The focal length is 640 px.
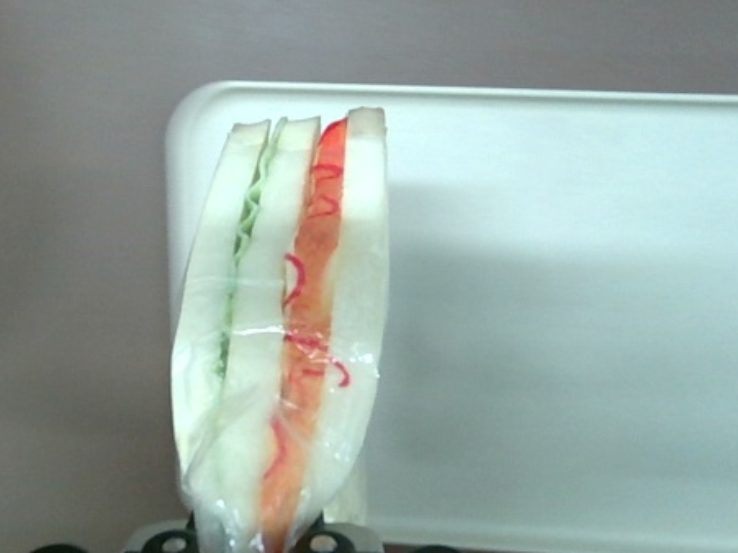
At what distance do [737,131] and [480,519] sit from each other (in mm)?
255

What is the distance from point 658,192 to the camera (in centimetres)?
34.4

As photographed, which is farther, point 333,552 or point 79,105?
point 79,105

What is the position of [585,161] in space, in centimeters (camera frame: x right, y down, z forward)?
(11.1, -6.0, 34.0)

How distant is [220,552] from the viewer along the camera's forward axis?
0.118 meters

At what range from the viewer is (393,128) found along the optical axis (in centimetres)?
33.5

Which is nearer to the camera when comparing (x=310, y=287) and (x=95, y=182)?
(x=310, y=287)

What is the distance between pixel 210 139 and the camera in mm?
334

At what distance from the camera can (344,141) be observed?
0.180 meters

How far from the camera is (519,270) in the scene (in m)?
0.353

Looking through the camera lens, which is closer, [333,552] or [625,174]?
[333,552]

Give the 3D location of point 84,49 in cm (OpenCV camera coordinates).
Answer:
(-15.1, -12.0, 32.6)

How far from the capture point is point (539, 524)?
15.26 inches

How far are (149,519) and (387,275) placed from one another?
12.58 inches

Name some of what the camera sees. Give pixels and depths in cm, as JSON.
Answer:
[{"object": "tray", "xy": [639, 316], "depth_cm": 35.9}, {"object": "sandwich", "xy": [287, 349], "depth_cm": 13.7}]

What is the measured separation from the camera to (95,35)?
0.324 metres

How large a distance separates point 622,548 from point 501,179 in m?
0.236

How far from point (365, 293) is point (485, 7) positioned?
0.233m
